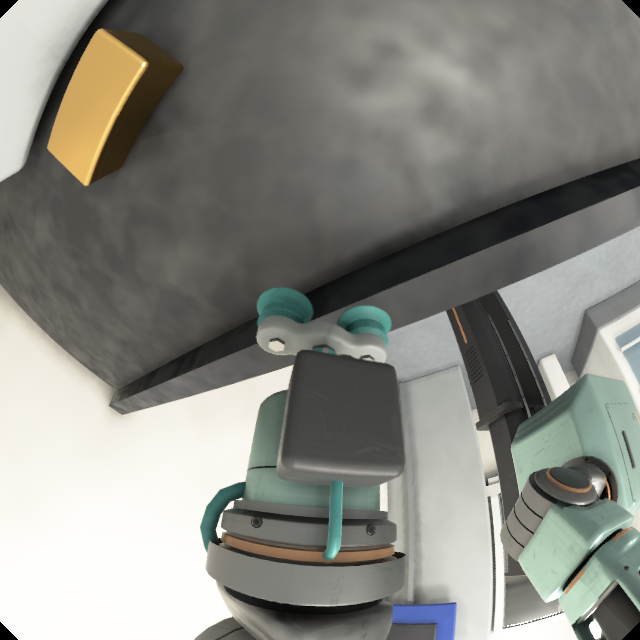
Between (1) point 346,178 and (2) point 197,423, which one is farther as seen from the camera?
(2) point 197,423

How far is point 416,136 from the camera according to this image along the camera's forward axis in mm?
134

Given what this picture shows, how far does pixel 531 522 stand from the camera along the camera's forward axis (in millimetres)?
152

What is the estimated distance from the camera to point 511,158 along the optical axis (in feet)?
0.423

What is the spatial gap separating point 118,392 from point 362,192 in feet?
1.935

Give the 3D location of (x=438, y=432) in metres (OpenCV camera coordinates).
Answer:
(0.806, 0.766, 1.570)

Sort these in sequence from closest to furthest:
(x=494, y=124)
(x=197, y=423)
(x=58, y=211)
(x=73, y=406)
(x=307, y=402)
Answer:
(x=307, y=402), (x=494, y=124), (x=58, y=211), (x=73, y=406), (x=197, y=423)

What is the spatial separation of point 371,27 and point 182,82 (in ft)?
0.409

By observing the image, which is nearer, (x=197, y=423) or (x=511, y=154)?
(x=511, y=154)

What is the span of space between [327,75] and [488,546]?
1.868 meters

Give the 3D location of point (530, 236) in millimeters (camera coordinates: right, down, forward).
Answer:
(140, -55, 131)

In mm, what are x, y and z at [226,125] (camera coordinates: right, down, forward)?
(-62, -129, 135)

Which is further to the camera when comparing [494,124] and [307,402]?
[494,124]

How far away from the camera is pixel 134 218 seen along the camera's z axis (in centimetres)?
18.3

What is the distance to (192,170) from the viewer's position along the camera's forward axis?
0.515 ft

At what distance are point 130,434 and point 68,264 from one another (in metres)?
0.426

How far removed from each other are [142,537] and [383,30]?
830 millimetres

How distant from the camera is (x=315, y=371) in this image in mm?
72

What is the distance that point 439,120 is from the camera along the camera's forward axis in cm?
12.3

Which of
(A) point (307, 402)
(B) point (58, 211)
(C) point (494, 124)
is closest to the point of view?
(A) point (307, 402)

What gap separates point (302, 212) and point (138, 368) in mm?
382

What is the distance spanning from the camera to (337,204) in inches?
6.87

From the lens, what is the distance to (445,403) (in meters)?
1.677
